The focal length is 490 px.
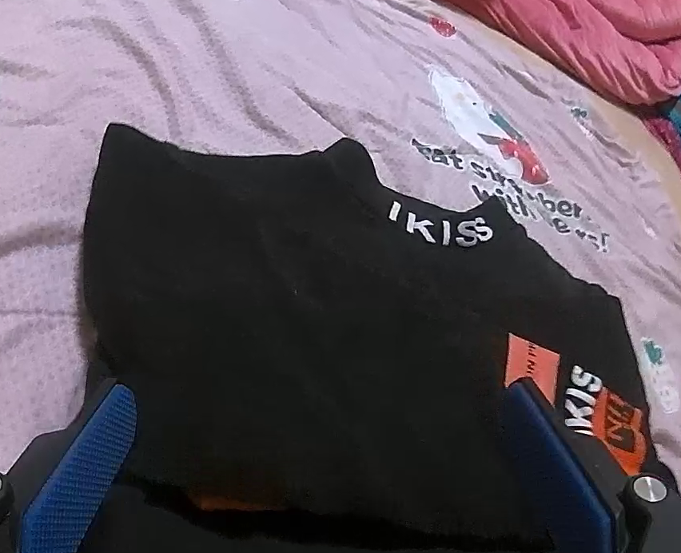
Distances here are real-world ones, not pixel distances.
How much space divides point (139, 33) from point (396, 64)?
0.269 meters

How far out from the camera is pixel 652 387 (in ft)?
1.213

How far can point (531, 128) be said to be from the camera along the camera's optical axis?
0.550 meters

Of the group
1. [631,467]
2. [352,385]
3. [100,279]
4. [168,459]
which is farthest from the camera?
[631,467]

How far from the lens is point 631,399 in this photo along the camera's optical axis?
309mm

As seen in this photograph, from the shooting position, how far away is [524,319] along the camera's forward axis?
1.025 feet

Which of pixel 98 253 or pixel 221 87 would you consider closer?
pixel 98 253

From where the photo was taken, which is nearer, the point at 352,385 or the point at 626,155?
the point at 352,385

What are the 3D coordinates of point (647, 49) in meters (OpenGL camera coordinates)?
(0.927, 0.659, -1.141)

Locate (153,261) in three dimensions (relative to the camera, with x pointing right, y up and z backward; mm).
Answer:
(-78, 6, -196)

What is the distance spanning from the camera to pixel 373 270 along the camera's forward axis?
272 millimetres

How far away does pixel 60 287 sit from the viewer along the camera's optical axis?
18.3cm

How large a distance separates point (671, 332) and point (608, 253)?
115mm

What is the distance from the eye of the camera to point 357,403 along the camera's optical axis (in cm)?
20.8

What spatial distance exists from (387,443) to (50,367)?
0.139m

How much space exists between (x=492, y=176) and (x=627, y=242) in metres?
0.220

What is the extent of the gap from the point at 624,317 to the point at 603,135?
0.433 metres

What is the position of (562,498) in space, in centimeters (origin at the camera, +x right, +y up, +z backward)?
(4.3, -4.3, -8.0)

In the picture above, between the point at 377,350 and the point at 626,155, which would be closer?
the point at 377,350

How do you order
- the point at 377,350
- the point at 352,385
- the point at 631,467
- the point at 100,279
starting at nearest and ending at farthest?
the point at 100,279
the point at 352,385
the point at 377,350
the point at 631,467

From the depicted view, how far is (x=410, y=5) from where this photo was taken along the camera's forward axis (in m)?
0.648

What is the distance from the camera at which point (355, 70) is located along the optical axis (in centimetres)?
41.7

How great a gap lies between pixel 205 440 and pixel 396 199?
0.694 ft
